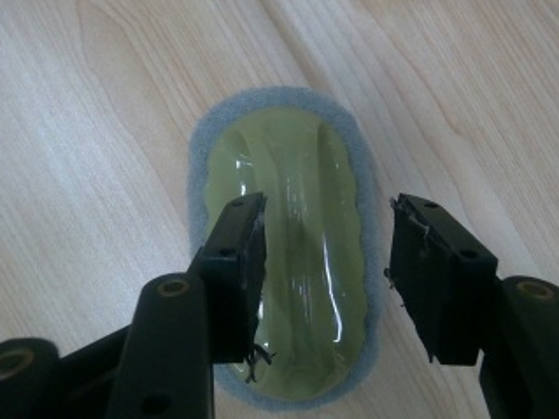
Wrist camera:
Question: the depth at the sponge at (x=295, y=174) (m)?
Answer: 0.145m

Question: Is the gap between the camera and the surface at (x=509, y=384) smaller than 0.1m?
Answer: yes

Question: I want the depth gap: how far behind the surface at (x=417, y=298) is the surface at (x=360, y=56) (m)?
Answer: 0.103m

